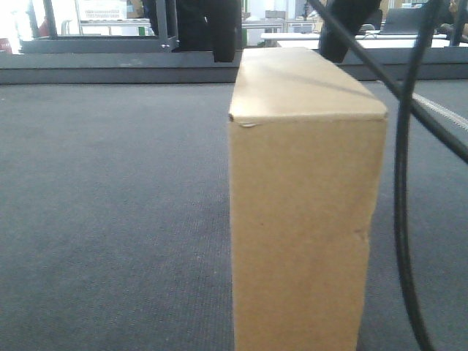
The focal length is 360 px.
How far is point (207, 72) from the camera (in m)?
0.956
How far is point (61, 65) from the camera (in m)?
0.971
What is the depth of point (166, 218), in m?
0.362
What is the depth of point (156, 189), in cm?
42.4
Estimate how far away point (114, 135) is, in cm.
60.9
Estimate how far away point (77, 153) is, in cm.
54.2
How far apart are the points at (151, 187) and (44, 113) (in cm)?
46.2
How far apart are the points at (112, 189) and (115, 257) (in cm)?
13.9
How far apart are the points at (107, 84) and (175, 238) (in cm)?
79.3
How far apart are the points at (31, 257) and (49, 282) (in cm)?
4.7
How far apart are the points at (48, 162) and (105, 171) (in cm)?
9.8
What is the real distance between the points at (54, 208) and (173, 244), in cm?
15.9
